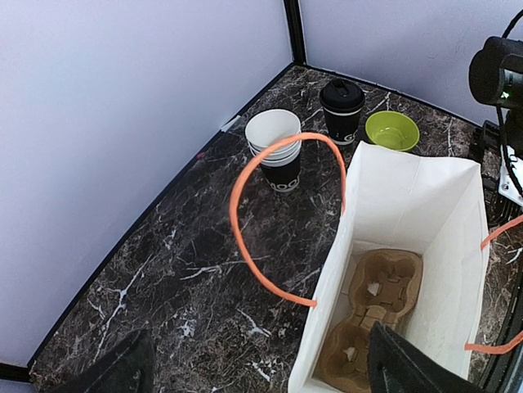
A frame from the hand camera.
(1) After a top-bottom mirror of this image, would the part of the bag at (409, 205) sit in the left or right half?
[A] right
[B] left
Solution: A
(2) Sideways bump of the brown cup carrier at (376, 311) with the gripper: leading edge is left or right, camera view?
[A] right
[B] left
Solution: A
(3) If you faced the camera, which of your ears, right or left, would be farther from the bag at (409, 205)?
[A] left
[B] right
Solution: B
